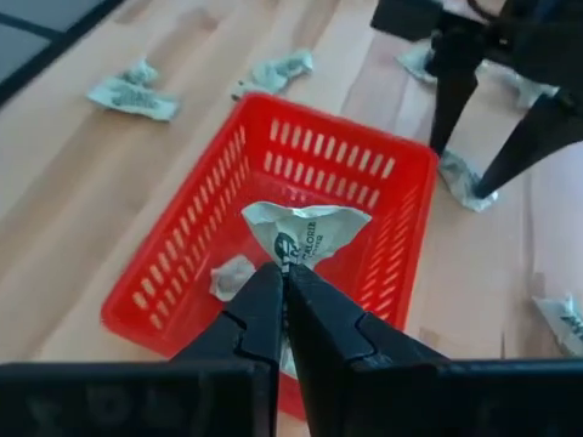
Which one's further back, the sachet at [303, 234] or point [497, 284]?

point [497, 284]

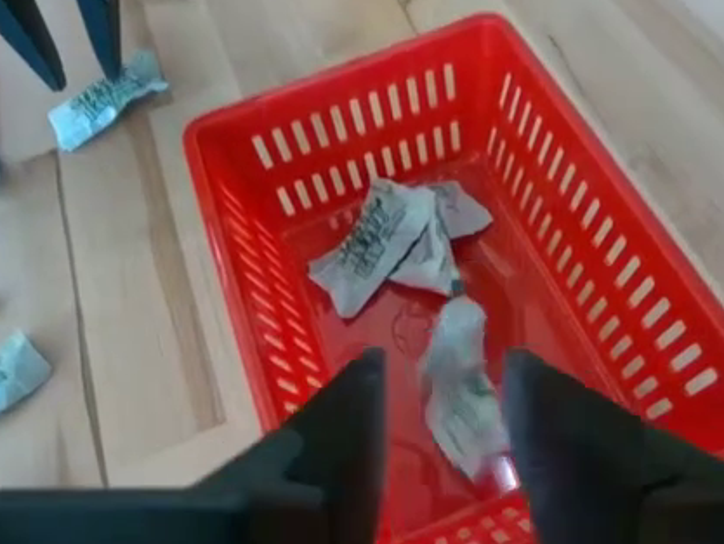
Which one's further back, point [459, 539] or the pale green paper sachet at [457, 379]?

pale green paper sachet at [457, 379]

